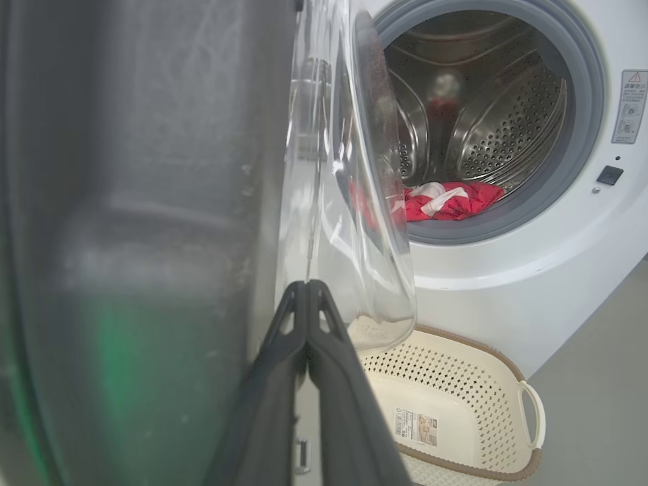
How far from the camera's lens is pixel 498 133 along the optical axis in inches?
29.54

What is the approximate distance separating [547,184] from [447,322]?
0.914 feet

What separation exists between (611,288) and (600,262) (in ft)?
0.178

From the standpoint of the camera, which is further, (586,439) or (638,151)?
(586,439)

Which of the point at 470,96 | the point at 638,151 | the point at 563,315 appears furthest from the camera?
the point at 470,96

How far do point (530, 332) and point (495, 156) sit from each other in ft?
1.357

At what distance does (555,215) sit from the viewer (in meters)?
0.469

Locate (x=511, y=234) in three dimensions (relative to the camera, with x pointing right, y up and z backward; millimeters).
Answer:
(280, 12, -501)

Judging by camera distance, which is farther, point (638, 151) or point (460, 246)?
point (460, 246)

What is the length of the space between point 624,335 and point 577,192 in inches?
28.44

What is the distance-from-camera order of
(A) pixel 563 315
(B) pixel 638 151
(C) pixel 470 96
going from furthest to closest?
(C) pixel 470 96 → (A) pixel 563 315 → (B) pixel 638 151

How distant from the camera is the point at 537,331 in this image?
560 mm

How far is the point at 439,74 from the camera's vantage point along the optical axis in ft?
2.391

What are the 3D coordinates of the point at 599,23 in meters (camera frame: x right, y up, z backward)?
(0.289, 0.232, -0.349)

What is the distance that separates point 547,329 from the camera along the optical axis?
0.552 meters

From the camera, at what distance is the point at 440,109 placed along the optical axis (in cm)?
76.1

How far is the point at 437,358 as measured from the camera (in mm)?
628

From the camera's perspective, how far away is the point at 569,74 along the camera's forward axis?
38.4 cm

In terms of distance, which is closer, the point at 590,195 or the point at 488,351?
the point at 590,195

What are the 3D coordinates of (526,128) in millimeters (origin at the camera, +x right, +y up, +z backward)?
(437, 247, -730)

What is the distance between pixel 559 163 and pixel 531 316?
256 millimetres

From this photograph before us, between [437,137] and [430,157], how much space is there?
1.96 inches

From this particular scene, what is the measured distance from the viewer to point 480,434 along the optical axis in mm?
584
